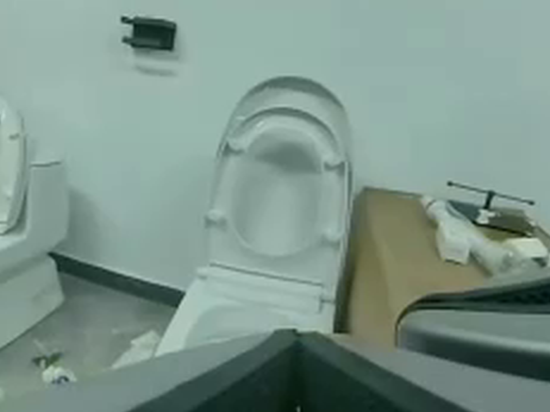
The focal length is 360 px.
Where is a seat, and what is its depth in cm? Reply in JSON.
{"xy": [275, 179], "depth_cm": 96.8}
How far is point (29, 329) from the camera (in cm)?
109.2
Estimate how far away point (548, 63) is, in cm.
102.6
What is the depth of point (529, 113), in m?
1.065
